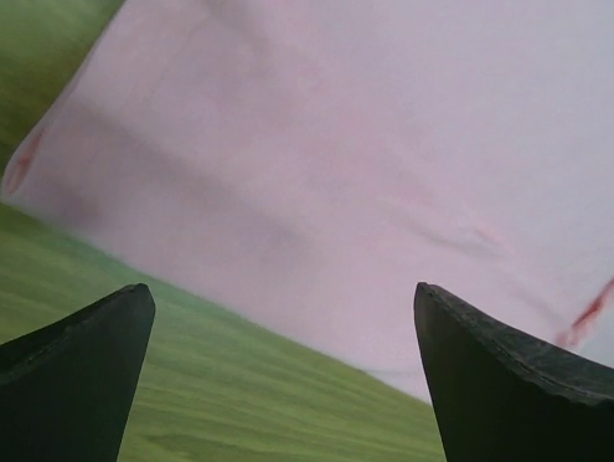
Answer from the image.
<question>The spot at (350, 155) or the spot at (218, 135): which one is farther away from the camera?</question>
<answer>spot at (350, 155)</answer>
<question>Work out how far the spot at (295, 22) is from the camera's viewpoint. (in centimeters) Roughly is fine.</question>
<answer>20</answer>
<question>What's the distance from my viewpoint to the spot at (380, 385) in centimeters? Roughly is fine.</question>
<answer>31</answer>
<question>What depth does the camera see the spot at (473, 362) at in centimeters? Roughly is fine.</question>
<answer>10</answer>
<question>Tell which is farther away: the spot at (29, 138) or the spot at (314, 113).</question>
<answer>spot at (314, 113)</answer>
<question>Q: distance between the spot at (314, 113) and the spot at (350, 155) in centimeters? Roughly is fine.</question>
<answer>3</answer>
